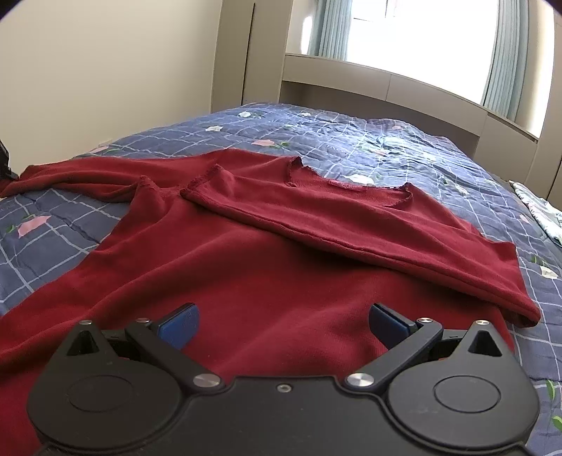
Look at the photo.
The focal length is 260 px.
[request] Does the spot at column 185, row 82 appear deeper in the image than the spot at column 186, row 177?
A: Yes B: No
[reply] A
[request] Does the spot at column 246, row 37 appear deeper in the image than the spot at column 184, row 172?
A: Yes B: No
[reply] A
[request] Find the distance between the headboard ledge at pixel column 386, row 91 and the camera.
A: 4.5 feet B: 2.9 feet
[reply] A
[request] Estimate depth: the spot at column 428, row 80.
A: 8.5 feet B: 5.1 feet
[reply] B
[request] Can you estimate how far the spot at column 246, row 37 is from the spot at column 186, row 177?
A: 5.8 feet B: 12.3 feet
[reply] A
